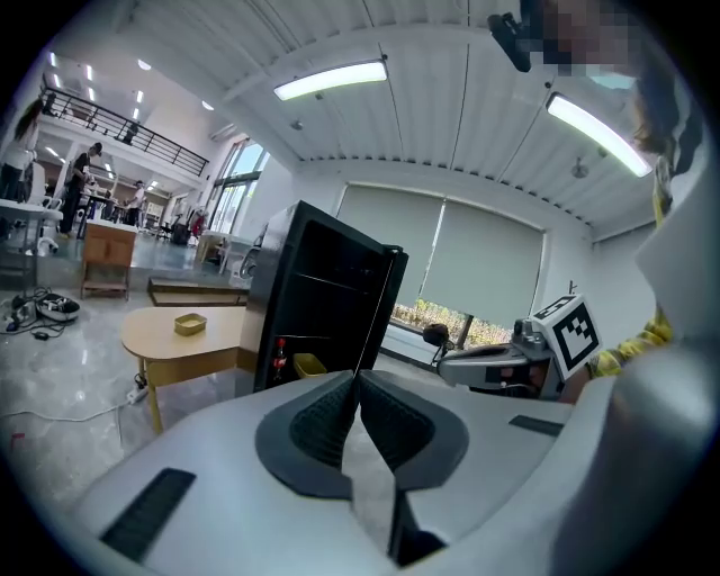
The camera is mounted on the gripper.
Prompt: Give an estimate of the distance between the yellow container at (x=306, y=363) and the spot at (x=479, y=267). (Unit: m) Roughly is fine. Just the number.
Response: 2.5

